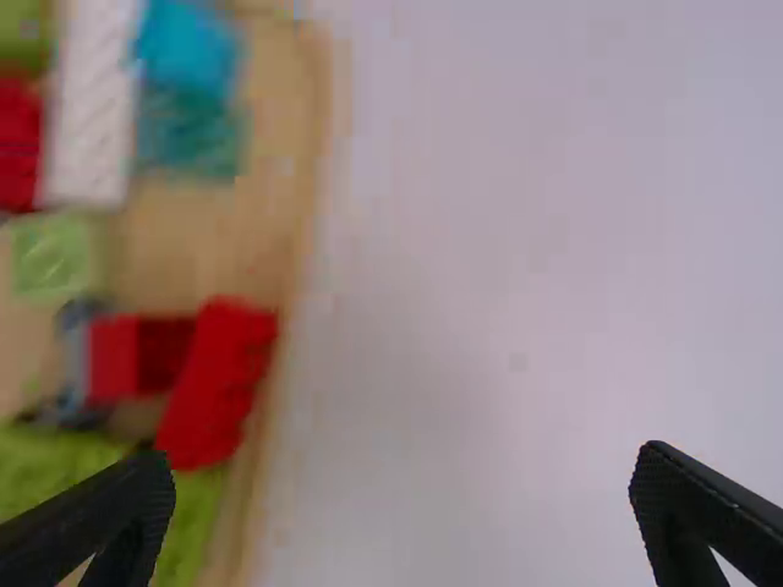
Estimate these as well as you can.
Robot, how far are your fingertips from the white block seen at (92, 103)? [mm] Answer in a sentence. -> The white block seen at (92, 103) lies roughly 205 millimetres from the fingertips.
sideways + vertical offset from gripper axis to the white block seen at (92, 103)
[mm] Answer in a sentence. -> The gripper should go 132 millimetres to the left and 59 millimetres up.
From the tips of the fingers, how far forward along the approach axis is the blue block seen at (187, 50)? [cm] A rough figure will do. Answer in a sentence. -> The approach depth from the fingertips to the blue block seen at (187, 50) is about 15 centimetres.
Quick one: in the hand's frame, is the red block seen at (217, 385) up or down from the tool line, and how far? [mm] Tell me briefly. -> Go 36 millimetres down.
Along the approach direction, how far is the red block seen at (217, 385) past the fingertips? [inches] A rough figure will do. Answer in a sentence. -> Projected onto the approach axis, the distance from the fingertips to the red block seen at (217, 385) comes to 3 inches.
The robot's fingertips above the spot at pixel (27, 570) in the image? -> Yes.
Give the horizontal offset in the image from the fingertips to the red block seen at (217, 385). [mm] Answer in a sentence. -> Centering the tool tip on the red block seen at (217, 385) calls for a sideways translation of 70 millimetres to the left.
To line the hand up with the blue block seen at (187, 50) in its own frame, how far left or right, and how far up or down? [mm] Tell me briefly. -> Move 90 millimetres to the left and 79 millimetres up.
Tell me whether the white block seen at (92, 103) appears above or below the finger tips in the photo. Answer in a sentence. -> The white block seen at (92, 103) appears above the finger tips in the photo.
